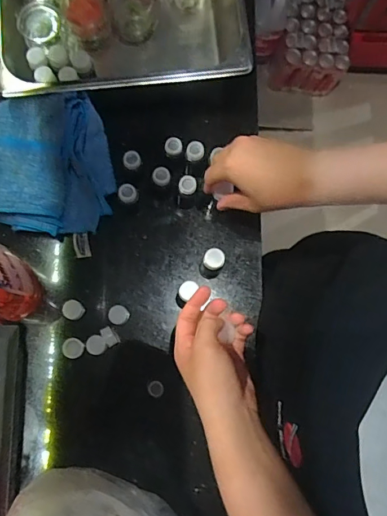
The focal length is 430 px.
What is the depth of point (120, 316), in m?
0.563
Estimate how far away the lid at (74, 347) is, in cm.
55.7
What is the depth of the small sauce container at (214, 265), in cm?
55.3
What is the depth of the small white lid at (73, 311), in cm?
56.8
